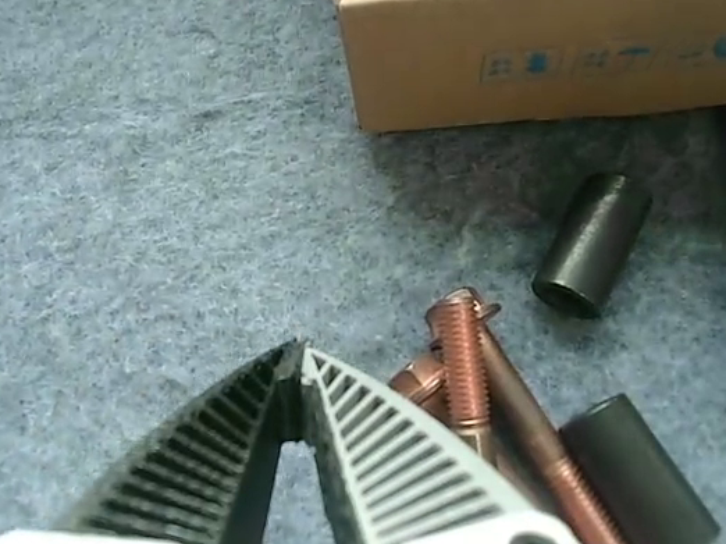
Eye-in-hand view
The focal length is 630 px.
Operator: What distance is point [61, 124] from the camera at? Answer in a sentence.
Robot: The camera is 8.1 in from point [61, 124].
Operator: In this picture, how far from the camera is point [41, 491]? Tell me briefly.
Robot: About 6.5 in from the camera.
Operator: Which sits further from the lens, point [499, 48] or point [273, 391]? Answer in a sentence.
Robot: That's point [499, 48].
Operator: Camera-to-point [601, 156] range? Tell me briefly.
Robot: 7.1 in from the camera.
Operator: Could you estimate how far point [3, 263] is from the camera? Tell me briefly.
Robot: 7.5 in.
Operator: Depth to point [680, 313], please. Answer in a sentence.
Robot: The camera is 6.5 in from point [680, 313].
